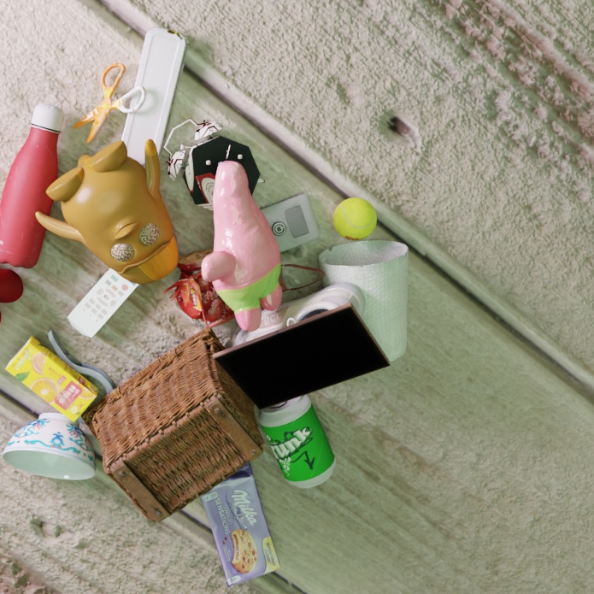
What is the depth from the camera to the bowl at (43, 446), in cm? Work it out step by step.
Opposite edges: (2, 453), (94, 453)
Real size across the line of sight ≈ 14.3 cm
Size in pixels = 94 - 2 = 92 px
Focal length ≈ 780 px
Depth = focal length × real size / size in pixels = 780 × 14.3 / 92 = 121.2 cm
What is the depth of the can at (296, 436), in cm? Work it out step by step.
Opposite edges: (281, 403), (317, 485)
Real size across the line of sight ≈ 14.3 cm
Size in pixels = √((317 - 281)² + (485 - 403)²) = 90 px
Depth = focal length × real size / size in pixels = 780 × 14.3 / 90 = 123.9 cm
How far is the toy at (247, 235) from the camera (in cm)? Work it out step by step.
Opposite edges: (233, 160), (245, 331)
Real size across the line of sight ≈ 24.2 cm
Size in pixels = √((245 - 233)² + (331 - 160)²) = 171 px
Depth = focal length × real size / size in pixels = 780 × 24.2 / 171 = 110.4 cm
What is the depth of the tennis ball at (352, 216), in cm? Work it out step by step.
Opposite edges: (332, 218), (377, 218)
Real size across the line of sight ≈ 6.8 cm
Size in pixels = 377 - 332 = 45 px
Depth = focal length × real size / size in pixels = 780 × 6.8 / 45 = 117.9 cm
